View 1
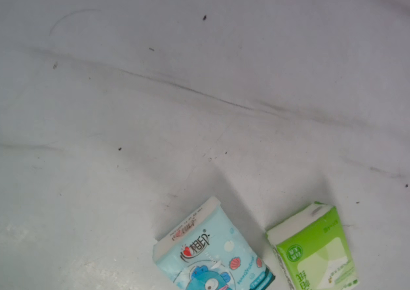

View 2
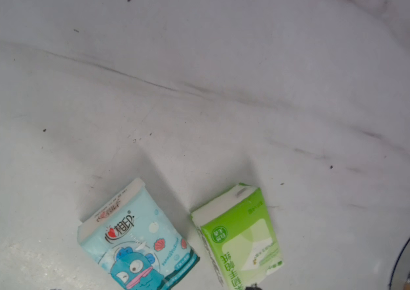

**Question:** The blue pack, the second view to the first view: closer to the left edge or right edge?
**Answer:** right edge

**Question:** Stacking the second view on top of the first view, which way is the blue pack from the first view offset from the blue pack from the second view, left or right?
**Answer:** right

